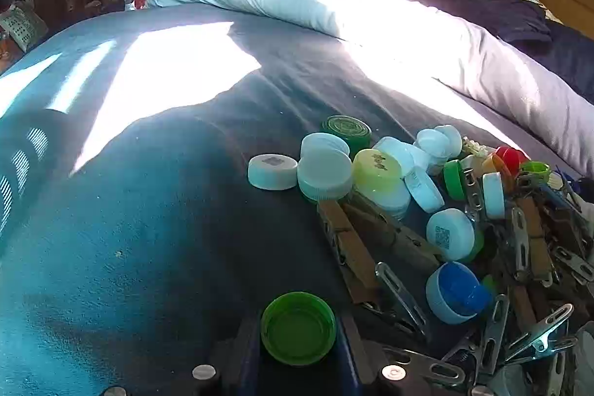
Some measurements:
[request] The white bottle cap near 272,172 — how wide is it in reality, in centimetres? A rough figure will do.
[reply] 3 centimetres.
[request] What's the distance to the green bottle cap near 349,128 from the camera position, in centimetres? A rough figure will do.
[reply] 21 centimetres.
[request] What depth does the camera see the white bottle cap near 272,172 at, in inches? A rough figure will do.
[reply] 6 inches.
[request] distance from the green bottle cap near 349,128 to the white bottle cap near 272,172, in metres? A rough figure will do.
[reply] 0.09 metres.
